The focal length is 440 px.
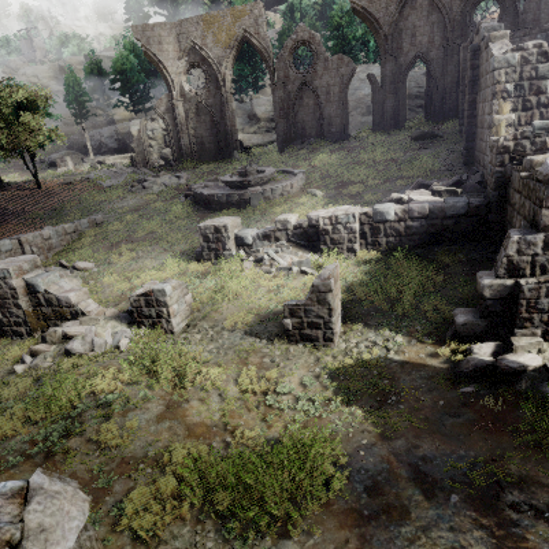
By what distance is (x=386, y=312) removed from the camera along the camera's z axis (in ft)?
40.1

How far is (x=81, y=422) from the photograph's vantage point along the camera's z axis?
8202 millimetres

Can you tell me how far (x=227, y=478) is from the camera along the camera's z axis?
7447 mm

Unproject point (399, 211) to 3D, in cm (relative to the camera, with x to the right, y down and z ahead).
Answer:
(407, -197, 1504)

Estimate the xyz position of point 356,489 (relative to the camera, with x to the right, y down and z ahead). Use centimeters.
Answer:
(144, 378, 730)

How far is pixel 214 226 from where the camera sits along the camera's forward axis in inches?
656

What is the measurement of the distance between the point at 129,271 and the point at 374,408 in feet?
39.3

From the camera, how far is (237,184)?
78.8 feet

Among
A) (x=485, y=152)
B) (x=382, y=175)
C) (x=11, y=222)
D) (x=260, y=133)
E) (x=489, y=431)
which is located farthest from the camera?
(x=260, y=133)

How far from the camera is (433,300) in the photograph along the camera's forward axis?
11.9 m

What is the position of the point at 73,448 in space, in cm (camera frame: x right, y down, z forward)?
(-400, 346, 815)

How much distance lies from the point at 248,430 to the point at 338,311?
437 centimetres

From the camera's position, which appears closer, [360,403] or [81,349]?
[360,403]

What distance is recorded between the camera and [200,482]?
23.9 ft

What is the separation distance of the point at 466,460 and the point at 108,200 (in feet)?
89.3

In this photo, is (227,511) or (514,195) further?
(514,195)

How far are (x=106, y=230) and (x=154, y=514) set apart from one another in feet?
62.2

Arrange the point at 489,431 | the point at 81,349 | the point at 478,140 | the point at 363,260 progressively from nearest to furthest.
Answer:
the point at 489,431 < the point at 81,349 < the point at 363,260 < the point at 478,140

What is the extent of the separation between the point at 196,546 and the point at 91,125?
67.3 meters

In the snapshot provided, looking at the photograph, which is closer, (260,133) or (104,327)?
(104,327)

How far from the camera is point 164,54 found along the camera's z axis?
3485cm

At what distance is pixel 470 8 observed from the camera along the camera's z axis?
30860mm

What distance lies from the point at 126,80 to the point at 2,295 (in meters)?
55.9
